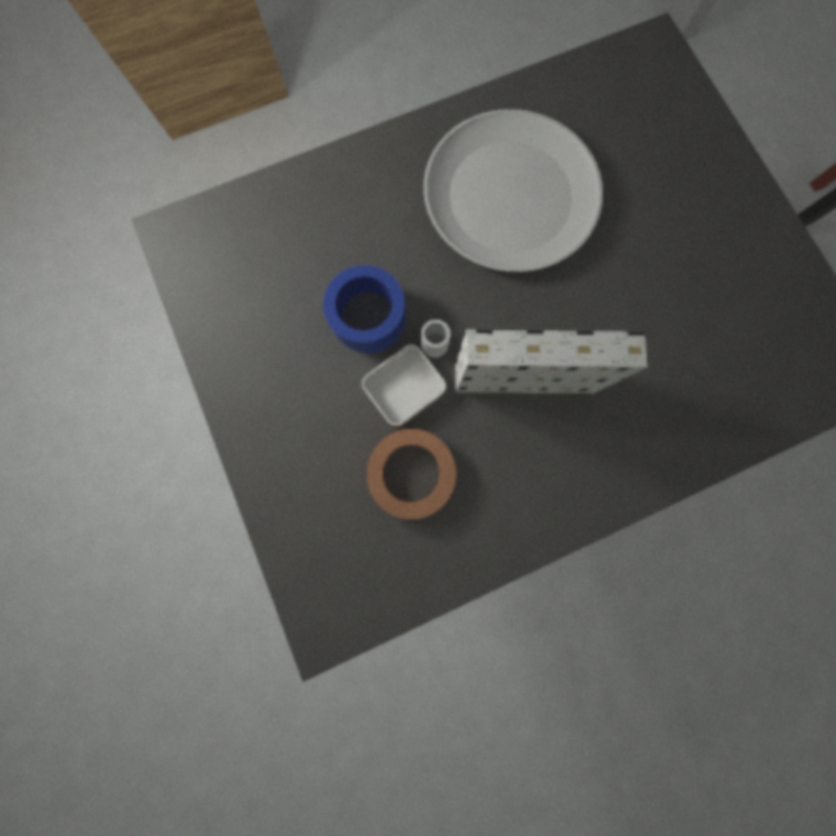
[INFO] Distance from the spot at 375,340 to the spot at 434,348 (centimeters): 8
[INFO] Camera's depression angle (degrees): 82
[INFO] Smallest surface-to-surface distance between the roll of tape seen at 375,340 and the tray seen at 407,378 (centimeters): 2
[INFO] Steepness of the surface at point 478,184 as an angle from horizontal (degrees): 0
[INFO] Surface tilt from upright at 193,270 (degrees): 90
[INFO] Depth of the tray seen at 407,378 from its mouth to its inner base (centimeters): 2
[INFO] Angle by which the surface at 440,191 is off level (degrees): 22
